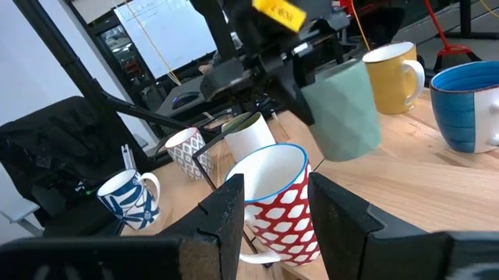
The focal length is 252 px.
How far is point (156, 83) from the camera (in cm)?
301.1
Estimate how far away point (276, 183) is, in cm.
26.8
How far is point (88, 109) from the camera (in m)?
1.338
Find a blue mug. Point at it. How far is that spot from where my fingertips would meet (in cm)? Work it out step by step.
Where the fingertips would meet: at (278, 182), depth ≈ 10.9 cm
Blue mug: at (468, 105), depth ≈ 30.2 cm
Forward = object depth - fingertip depth = 30.2 - 10.9 = 19.3 cm
Right of the fingertips ≈ 24.9 cm
Down from the fingertips ≈ -6.0 cm
Total distance = sqrt(forward^2 + right^2 + down^2) = sqrt(19.3^2 + 24.9^2 + (-6.0)^2) = 32.1 cm
